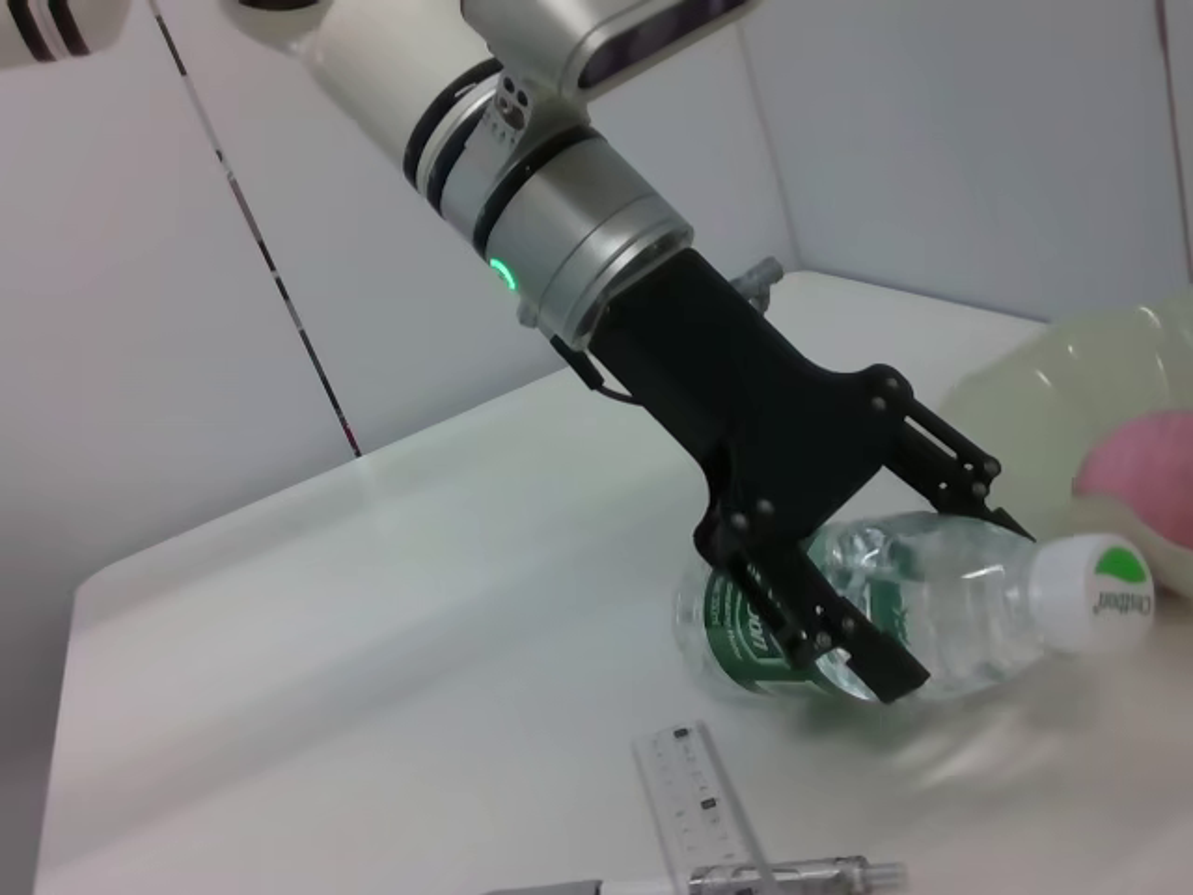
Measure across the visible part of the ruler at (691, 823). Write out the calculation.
Physical size ≈ 2.9 cm
Edge pixels: (660, 838), (738, 802)
Size in pixels = √((738 − 660)² + (838 − 802)²) = 86 px
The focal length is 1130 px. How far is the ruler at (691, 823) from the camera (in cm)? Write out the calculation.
Depth = focal length × physical size ÷ size in pixels = 1130 × 2.9 ÷ 86 = 38.1 cm
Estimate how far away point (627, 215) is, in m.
0.348
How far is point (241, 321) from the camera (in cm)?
80.4
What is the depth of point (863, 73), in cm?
74.0
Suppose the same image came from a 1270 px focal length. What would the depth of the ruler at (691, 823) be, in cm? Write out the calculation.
Depth = focal length × physical size ÷ size in pixels = 1270 × 2.9 ÷ 86 = 42.8 cm
